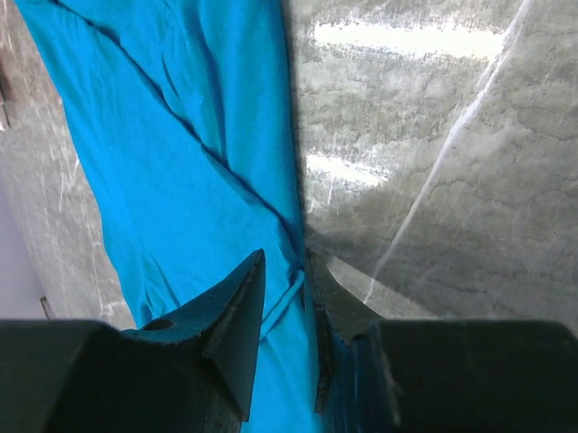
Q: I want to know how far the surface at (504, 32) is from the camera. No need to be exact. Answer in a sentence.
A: The surface at (504, 32) lies at roughly 9 cm from the camera.
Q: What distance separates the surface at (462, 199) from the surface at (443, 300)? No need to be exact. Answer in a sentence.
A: The distance separating the surface at (462, 199) and the surface at (443, 300) is roughly 4 cm.
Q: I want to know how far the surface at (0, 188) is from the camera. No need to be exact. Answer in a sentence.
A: The surface at (0, 188) lies at roughly 65 cm from the camera.
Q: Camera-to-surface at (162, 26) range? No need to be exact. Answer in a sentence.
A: Relative to the camera, the surface at (162, 26) sits at a depth of 17 cm.
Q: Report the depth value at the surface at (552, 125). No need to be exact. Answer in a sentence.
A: The distance from the camera to the surface at (552, 125) comes out to 9 cm.
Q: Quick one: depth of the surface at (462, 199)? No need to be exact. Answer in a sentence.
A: The z-distance from the camera to the surface at (462, 199) is 11 cm.
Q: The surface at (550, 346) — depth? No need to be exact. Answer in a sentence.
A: The surface at (550, 346) has a depth from the camera of 3 cm.
